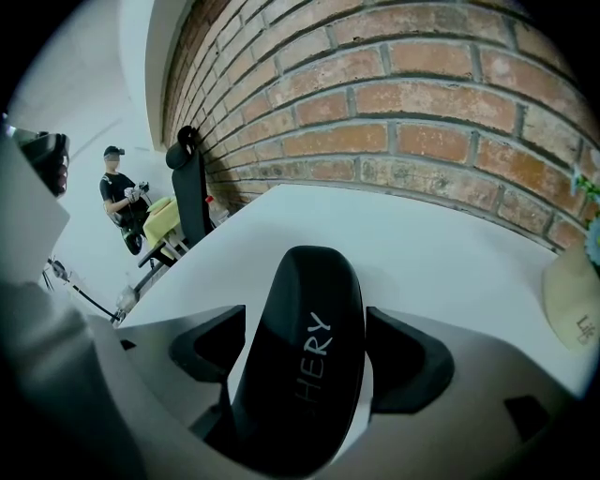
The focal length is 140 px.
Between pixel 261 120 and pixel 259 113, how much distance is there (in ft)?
0.056

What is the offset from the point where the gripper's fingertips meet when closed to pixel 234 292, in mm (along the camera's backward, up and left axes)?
(-65, -14, 80)

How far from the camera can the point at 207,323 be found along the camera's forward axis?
0.074 meters

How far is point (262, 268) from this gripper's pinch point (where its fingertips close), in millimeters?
95

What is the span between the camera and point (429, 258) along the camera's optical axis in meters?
0.131

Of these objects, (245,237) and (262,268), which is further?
(245,237)

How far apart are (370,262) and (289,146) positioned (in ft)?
0.991

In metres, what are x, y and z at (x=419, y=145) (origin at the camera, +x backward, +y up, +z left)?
(-0.146, 0.138, -0.171)

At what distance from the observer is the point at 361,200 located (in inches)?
9.53

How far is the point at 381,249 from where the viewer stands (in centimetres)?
16.1

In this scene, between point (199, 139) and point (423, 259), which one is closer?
point (423, 259)

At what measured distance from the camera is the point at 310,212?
0.255m

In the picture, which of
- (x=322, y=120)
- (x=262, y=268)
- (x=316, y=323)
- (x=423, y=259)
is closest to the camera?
(x=316, y=323)

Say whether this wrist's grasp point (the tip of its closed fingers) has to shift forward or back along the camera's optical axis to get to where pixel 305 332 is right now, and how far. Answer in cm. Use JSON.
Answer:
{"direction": "back", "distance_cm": 2.2}

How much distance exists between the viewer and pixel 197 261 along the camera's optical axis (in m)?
0.240

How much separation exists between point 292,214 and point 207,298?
200 mm

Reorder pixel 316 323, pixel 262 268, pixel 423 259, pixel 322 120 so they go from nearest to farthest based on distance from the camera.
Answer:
pixel 316 323 → pixel 423 259 → pixel 262 268 → pixel 322 120

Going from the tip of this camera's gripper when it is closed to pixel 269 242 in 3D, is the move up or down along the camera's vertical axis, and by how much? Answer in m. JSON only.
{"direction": "up", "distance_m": 0.051}

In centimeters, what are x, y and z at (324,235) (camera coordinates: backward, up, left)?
(-20.4, 0.7, -3.5)

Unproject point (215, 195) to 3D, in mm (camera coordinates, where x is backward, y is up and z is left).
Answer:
(-936, 338, 638)

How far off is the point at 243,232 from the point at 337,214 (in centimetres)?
18.0

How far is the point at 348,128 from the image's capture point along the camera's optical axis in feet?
0.644

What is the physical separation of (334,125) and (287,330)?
298 mm

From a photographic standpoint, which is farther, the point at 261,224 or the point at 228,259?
the point at 261,224

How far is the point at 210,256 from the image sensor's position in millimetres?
239

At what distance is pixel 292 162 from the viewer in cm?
32.4

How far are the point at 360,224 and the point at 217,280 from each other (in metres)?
0.229
